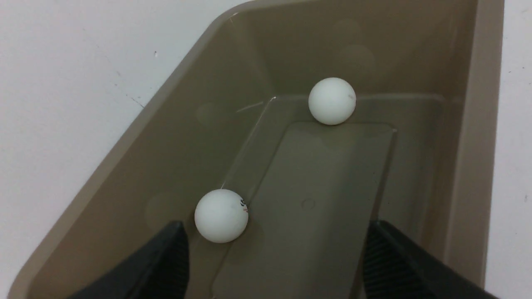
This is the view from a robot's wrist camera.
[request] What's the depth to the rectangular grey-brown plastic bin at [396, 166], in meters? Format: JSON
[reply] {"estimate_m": 0.281}
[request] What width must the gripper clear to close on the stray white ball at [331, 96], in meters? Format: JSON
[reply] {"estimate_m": 0.038}
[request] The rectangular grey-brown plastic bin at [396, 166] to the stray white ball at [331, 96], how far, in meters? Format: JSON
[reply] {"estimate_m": 0.073}
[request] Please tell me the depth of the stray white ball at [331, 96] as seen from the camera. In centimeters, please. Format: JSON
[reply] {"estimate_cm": 29.6}
